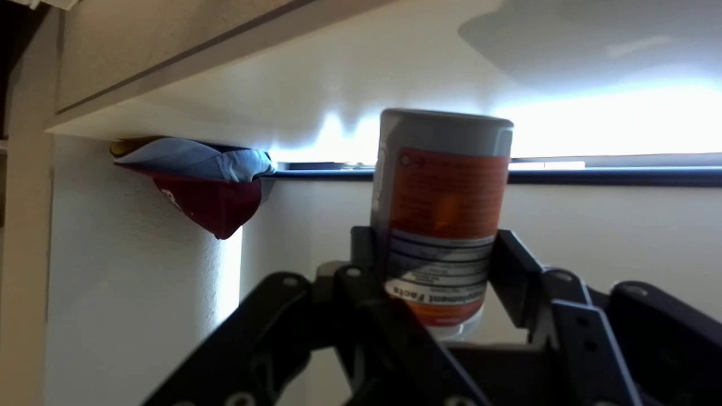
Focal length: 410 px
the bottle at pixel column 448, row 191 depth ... 0.143 m
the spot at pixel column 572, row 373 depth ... 0.077 m
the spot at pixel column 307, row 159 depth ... 0.800 m
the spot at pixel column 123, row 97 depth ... 0.401 m
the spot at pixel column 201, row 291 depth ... 0.878 m
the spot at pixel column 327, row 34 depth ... 0.208 m
